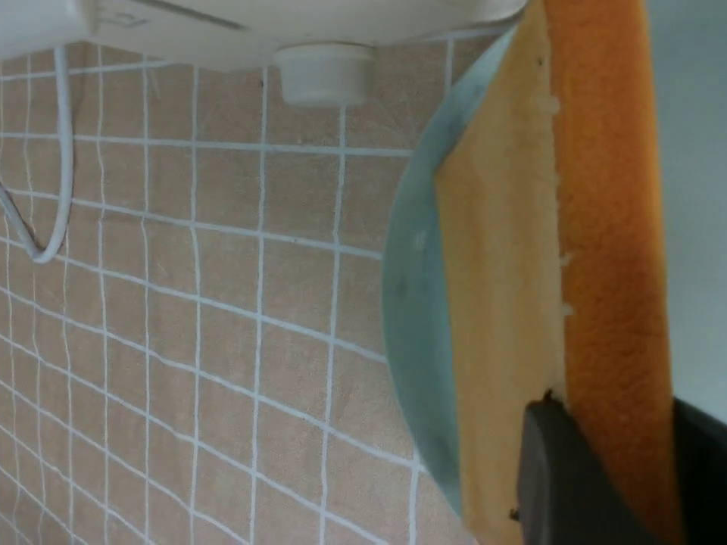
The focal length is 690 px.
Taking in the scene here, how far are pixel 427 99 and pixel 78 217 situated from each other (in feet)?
0.965

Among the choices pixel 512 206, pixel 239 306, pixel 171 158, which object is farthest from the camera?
pixel 171 158

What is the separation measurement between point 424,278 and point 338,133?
80 mm

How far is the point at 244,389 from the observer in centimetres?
34.5

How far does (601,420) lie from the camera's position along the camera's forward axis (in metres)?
0.098

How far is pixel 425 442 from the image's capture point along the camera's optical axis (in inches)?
9.70

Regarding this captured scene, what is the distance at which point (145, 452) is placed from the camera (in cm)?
41.8

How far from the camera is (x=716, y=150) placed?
0.186 meters

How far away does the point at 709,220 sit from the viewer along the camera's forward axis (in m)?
0.189

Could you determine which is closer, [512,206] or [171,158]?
[512,206]

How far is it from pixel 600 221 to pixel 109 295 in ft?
1.265

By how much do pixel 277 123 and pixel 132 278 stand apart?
157 mm

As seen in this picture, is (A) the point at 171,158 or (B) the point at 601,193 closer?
(B) the point at 601,193

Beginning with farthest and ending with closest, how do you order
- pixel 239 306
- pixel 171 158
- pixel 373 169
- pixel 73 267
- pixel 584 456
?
pixel 73 267 > pixel 171 158 > pixel 239 306 > pixel 373 169 > pixel 584 456

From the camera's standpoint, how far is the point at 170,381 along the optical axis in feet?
1.281

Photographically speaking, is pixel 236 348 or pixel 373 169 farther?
pixel 236 348

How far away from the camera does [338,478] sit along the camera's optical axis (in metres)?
0.304

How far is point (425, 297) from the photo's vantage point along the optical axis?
0.248 m

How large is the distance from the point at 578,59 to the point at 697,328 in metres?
0.118

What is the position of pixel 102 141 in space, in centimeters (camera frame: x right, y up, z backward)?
(-16.1, 8.1, -42.1)

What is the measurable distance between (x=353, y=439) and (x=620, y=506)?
21.8 cm

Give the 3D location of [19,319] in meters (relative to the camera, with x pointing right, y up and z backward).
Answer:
(-0.273, -0.038, -0.535)

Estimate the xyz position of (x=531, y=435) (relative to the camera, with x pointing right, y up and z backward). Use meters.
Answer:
(0.025, -0.024, -0.102)
